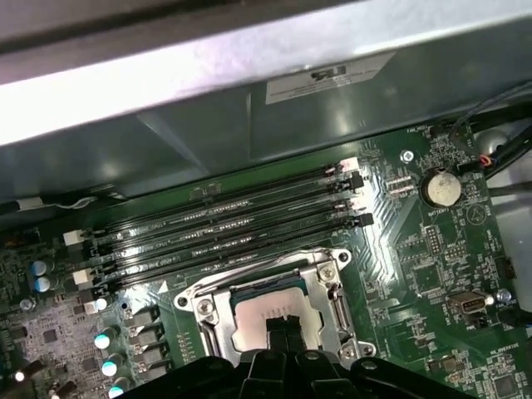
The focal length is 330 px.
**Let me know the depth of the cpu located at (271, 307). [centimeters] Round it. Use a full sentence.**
From where the picture was taken, the cpu located at (271, 307) is about 18 centimeters away.

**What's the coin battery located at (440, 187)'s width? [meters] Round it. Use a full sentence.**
The physical width of the coin battery located at (440, 187) comes out to 0.02 meters.

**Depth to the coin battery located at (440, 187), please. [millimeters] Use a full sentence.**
The coin battery located at (440, 187) lies at roughly 187 millimeters from the camera.

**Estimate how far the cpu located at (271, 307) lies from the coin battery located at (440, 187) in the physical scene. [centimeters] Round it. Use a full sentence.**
The coin battery located at (440, 187) and the cpu located at (271, 307) sit about 12 centimeters from each other.

